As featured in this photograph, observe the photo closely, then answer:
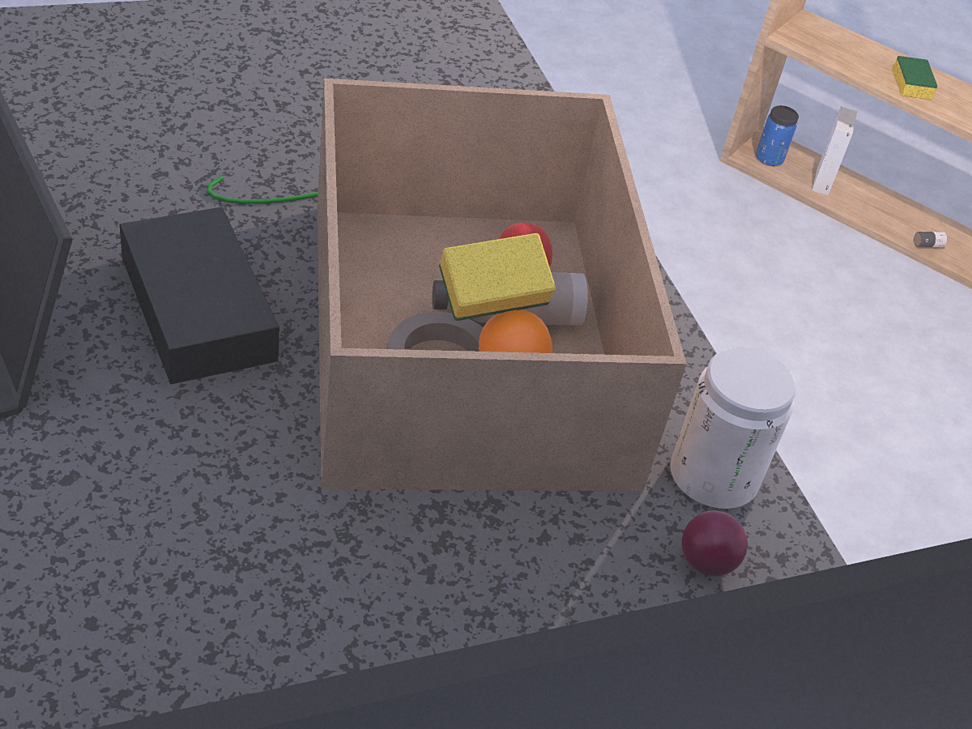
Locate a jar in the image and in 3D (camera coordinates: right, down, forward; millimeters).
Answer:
(733, 427), at (216, 55, 1158)

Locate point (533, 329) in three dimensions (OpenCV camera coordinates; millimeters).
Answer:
(44, -33, 1239)

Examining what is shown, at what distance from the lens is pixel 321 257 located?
132.1cm

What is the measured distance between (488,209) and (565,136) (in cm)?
12.5

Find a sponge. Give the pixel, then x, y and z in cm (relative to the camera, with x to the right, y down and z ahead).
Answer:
(496, 276), at (1.0, -8.2, 123.5)

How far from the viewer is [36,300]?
1150mm

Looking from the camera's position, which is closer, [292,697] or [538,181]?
[292,697]

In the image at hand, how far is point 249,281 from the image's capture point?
51.29 inches

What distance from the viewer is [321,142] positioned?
1.370 metres

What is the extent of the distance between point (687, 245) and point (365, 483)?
174.4 cm

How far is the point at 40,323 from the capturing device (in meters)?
1.146

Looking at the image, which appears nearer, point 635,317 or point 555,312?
point 635,317

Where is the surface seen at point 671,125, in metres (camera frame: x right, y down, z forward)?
(0.437, -0.565, 3.130)

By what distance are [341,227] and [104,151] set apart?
11.39 inches

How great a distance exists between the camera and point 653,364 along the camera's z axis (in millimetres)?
1119

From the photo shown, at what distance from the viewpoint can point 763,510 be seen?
4.085 ft

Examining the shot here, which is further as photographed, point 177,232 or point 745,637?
point 177,232

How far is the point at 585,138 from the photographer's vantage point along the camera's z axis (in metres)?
1.428

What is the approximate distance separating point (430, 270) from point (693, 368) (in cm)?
29.8
